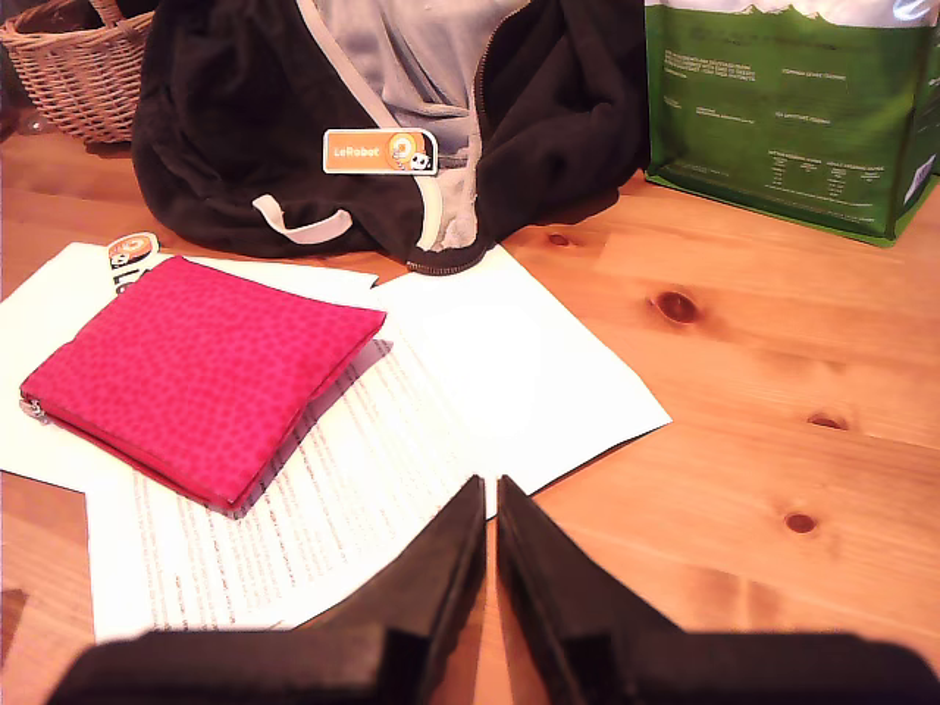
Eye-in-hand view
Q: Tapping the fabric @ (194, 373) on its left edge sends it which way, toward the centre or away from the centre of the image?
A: toward the centre
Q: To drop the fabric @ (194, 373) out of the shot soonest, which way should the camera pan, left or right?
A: right
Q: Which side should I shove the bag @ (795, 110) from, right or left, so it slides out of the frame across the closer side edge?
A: left
